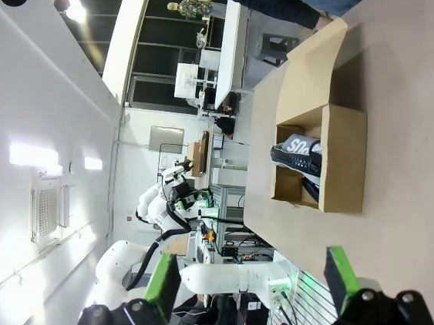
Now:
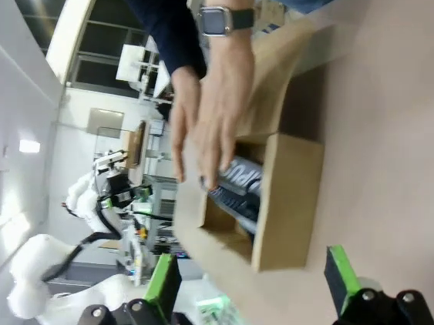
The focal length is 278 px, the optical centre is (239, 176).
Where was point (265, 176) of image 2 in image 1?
[323, 137]
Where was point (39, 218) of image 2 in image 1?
[106, 230]
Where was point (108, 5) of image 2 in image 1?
[156, 27]
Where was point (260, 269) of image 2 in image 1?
[326, 211]
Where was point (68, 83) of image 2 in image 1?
[126, 103]
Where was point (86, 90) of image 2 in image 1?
[145, 109]
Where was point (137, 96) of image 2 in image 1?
[196, 112]
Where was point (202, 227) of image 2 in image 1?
[273, 198]
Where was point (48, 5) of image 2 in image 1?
[97, 30]
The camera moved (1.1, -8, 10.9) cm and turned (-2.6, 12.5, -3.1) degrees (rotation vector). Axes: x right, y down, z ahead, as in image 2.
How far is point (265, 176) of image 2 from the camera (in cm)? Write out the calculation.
Same point in image 1: (323, 137)
Lens distortion: small
Corrected for the turn = (323, 137) rotated by (2.6, -12.5, 3.1) degrees = (263, 129)
Parallax in y = 129 − 176 = -47 px
Pixels from centre = 129 − 176 = -47 px
Depth = (focal length × move down − pixels from centre × move ahead) ÷ parallax = (278 × (-8) − (-47) × 10.9) ÷ (-47) = (-2224 − (-512.3)) ÷ (-47) = -1711.7 ÷ (-47) = 36.4 cm
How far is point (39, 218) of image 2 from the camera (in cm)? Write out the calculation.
Same point in image 1: (106, 230)
Lens distortion: too large to triangulate
Estimated depth ≈ 446.5 cm
